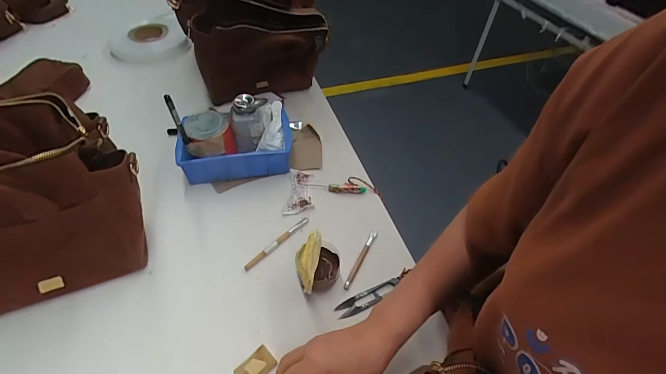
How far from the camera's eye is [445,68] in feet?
8.716

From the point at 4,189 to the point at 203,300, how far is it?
0.261m

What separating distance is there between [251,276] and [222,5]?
60.5 centimetres

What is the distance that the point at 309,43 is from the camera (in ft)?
2.373

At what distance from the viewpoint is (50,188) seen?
1.293 ft

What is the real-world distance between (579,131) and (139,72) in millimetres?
1048

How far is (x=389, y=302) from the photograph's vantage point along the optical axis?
37.6cm

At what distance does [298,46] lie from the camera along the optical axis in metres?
0.703

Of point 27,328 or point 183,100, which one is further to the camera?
point 183,100

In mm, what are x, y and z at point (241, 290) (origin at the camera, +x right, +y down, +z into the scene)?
(-134, 152, 499)

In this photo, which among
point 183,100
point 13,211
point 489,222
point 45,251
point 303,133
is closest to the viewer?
point 489,222

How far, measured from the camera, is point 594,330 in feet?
0.609

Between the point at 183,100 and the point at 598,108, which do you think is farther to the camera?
the point at 183,100

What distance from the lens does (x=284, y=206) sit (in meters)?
0.593

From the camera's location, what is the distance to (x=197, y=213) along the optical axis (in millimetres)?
588

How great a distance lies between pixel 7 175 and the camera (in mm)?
363

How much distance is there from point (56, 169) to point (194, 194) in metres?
0.235

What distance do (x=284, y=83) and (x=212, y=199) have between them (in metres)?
0.371

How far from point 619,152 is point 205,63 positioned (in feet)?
2.378

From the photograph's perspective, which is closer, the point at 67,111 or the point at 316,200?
the point at 67,111

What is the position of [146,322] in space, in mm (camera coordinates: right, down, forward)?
(-255, 186, 465)

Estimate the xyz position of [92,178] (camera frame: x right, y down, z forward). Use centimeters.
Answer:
(-29.6, -1.1, 41.7)

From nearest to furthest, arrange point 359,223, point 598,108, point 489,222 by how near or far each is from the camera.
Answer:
point 598,108, point 489,222, point 359,223
